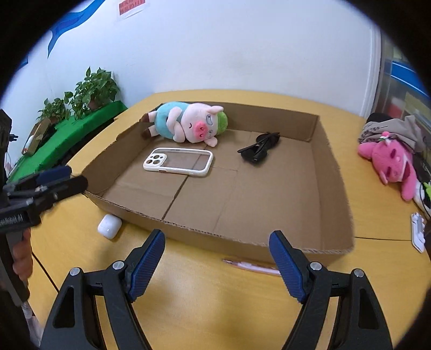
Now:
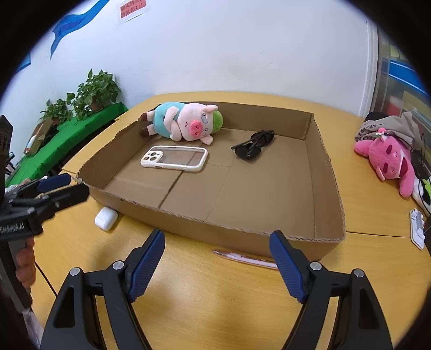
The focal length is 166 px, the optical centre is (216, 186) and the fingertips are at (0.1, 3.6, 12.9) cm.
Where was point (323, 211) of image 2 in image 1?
[332, 219]
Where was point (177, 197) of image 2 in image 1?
[183, 203]
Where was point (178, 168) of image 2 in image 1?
[183, 172]
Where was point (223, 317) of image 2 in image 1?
[226, 321]
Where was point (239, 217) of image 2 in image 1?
[247, 226]
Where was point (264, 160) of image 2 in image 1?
[271, 164]
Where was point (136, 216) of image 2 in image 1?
[141, 225]
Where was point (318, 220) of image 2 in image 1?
[326, 228]
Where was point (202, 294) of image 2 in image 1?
[205, 299]
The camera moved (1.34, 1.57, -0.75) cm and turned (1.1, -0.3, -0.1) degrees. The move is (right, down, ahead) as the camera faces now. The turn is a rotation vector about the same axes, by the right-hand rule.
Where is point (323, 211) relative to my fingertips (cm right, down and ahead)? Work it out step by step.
Same point in image 1: (332, 219)
Lens distortion: too large to triangulate
Depth ≈ 20.2 cm
Right of the camera ≈ 15.5 cm
Down from the camera ≈ 3.6 cm
From the fingertips = (right, down, depth) − fingertips = (15.5, 3.6, 20.2) − (0.1, 3.6, 12.9) = (15.4, 0.0, 7.3) cm
If I closed now, would that point be between the fingertips? no
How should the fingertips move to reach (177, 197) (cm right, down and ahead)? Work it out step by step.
Same point in image 1: (183, 203)
Lens distortion: small
With the camera's turn undone = (183, 203) rotated by (-1.1, 0.3, 0.1) degrees = (184, 206)
Disparity in y = 206 − 197 = 9 px, too small to triangulate
Depth ≈ 28.4 cm
Right of the camera ≈ -6.9 cm
Down from the camera ≈ 1.9 cm
From the fingertips = (right, down, depth) − fingertips = (-6.9, 1.9, 28.4) − (0.1, 3.6, 12.9) = (-7.0, -1.7, 15.5) cm
If I closed now, would that point be between the fingertips? no
